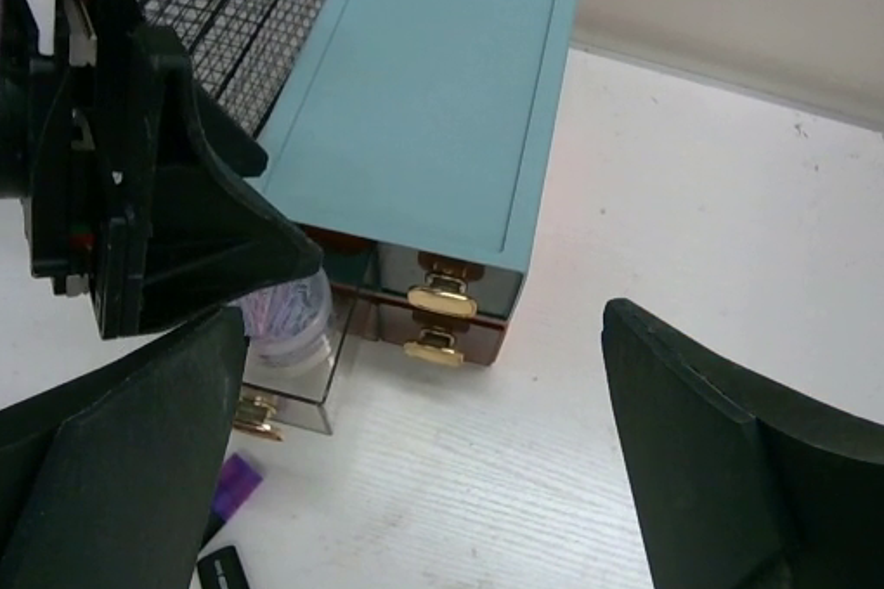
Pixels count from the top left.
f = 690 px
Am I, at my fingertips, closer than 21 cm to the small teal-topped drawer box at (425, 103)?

no

